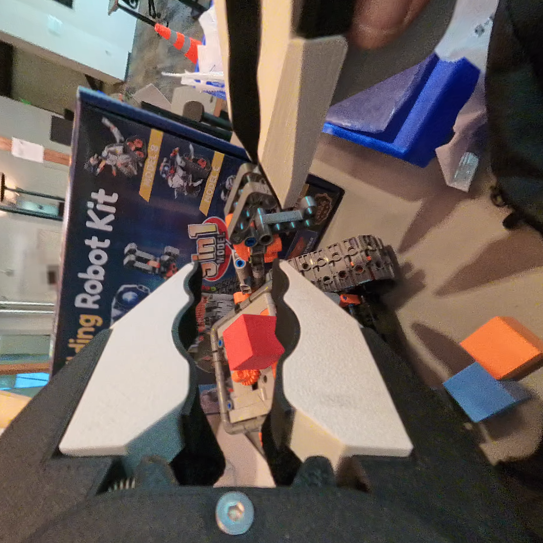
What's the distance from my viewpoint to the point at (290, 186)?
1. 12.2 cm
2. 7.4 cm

1. 12.2 cm

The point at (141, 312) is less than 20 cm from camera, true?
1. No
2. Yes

2. Yes

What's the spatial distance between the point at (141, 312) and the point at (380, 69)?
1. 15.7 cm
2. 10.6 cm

2. 10.6 cm

